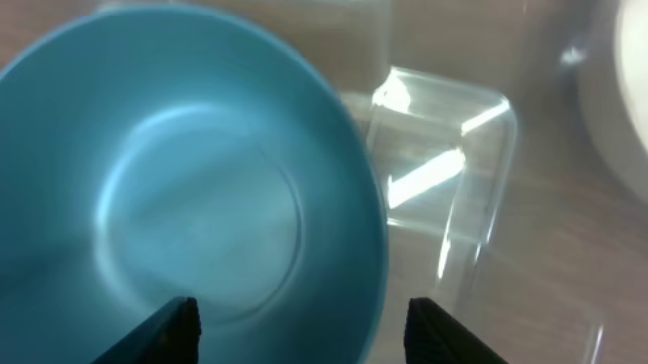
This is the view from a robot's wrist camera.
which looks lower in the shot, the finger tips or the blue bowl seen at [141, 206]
The finger tips.
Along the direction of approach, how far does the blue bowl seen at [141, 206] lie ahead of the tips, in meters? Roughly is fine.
0.10 meters.
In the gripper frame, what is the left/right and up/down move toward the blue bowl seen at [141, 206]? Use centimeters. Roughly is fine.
7 centimeters to the left and 3 centimeters down.
